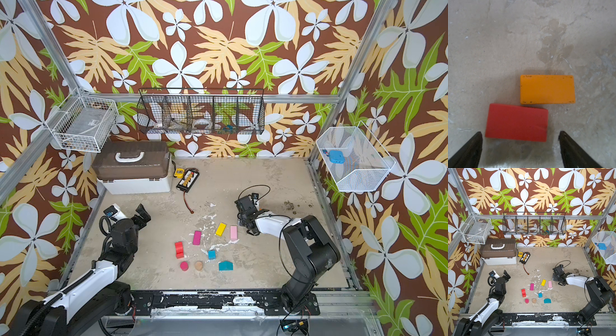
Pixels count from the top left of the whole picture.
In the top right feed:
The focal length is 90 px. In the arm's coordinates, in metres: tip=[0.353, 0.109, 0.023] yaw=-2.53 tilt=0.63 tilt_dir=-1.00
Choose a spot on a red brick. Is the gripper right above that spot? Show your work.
Red brick: at (516, 123)
Going straight down, the gripper lands at: (519, 137)
Error right in the picture ≈ -0.002 m
Error up in the picture ≈ 0.014 m
Picture right, in the arm's axes = (cos(yaw), sin(yaw)) = (cos(-2.53), sin(-2.53)) = (-0.819, -0.574)
Picture up, in the arm's axes = (-sin(yaw), cos(yaw)) = (0.574, -0.819)
Move = error right × picture right + error up × picture up = -0.002 × (-0.819, -0.574) + 0.014 × (0.574, -0.819) = (0.010, -0.010) m
Goal = tip + move = (0.353, 0.109) + (0.010, -0.010) = (0.363, 0.099) m
Distance to move = √(0.010² + (-0.010)²) = 0.014 m
Lined up (within 0.02 m)? 0.014 < 0.02, so yes
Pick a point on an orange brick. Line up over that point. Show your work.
Orange brick: at (547, 88)
Going straight down, the gripper lands at: (519, 137)
Error right in the picture ≈ 0.029 m
Error up in the picture ≈ 0.045 m
Picture right, in the arm's axes = (cos(yaw), sin(yaw)) = (cos(-2.53), sin(-2.53)) = (-0.819, -0.574)
Picture up, in the arm's axes = (-sin(yaw), cos(yaw)) = (0.574, -0.819)
Move = error right × picture right + error up × picture up = 0.029 × (-0.819, -0.574) + 0.045 × (0.574, -0.819) = (0.002, -0.054) m
Goal = tip + move = (0.353, 0.109) + (0.002, -0.054) = (0.355, 0.055) m
Distance to move = √(0.002² + (-0.054)²) = 0.054 m
Lined up before moving (within 0.02 m)? 0.054 ≥ 0.02, so no
